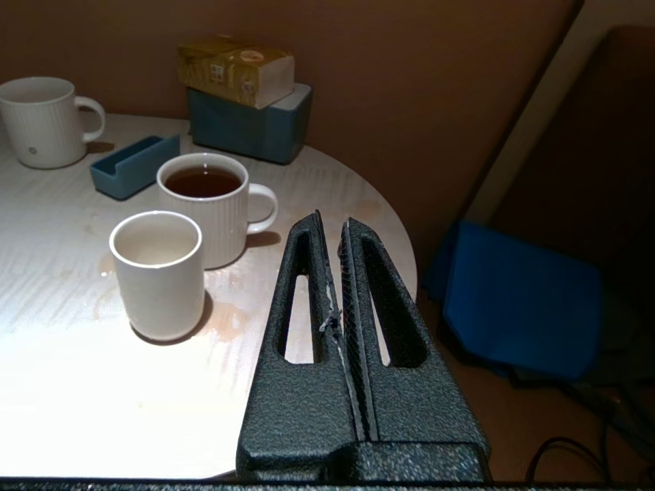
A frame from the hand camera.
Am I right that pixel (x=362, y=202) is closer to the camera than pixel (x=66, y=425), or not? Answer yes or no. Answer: no
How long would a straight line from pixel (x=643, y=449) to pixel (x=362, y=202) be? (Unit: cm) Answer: about 63.5cm
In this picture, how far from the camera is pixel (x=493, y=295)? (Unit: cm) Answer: about 79.4cm
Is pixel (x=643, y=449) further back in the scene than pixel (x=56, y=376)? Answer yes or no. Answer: yes
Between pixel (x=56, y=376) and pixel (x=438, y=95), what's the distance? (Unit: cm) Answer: about 68.3cm
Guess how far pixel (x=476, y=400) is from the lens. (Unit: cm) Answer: about 74.7cm
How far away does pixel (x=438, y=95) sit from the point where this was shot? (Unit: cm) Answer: about 75.5cm
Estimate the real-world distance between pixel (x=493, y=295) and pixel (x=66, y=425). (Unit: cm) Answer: about 68.4cm
